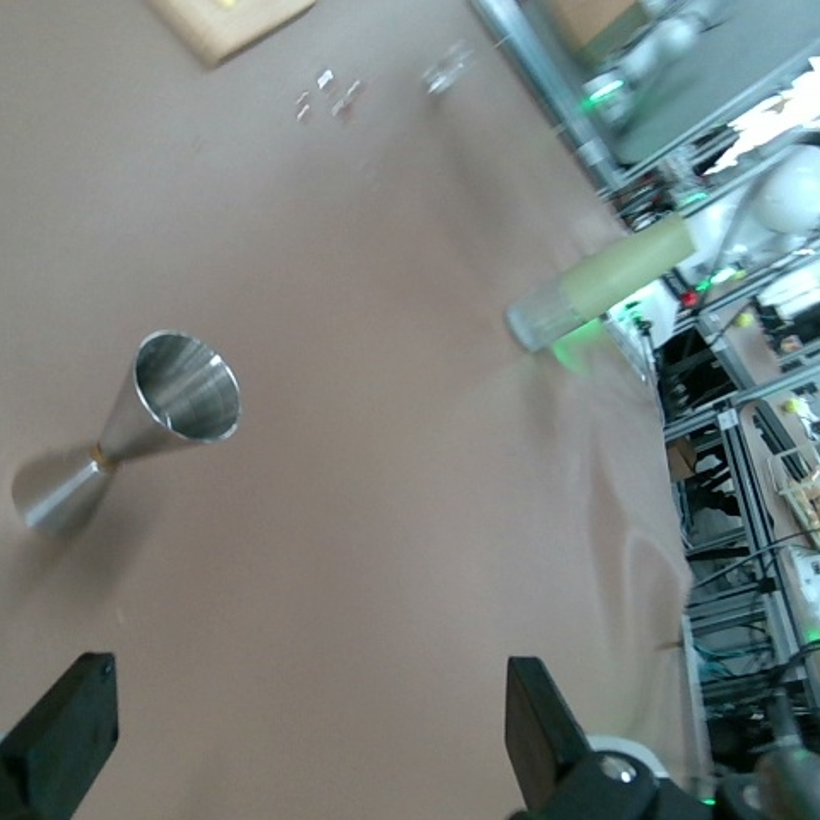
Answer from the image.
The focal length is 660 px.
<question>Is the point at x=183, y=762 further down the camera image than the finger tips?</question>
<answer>Yes.</answer>
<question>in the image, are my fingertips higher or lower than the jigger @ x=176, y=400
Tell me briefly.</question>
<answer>The fingertips are lower in the image.</answer>
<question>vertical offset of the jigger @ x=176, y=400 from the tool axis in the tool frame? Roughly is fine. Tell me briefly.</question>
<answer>Shift 6cm up.</answer>
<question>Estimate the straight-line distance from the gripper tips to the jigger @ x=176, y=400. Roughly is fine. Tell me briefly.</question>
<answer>Distance is 16cm.</answer>
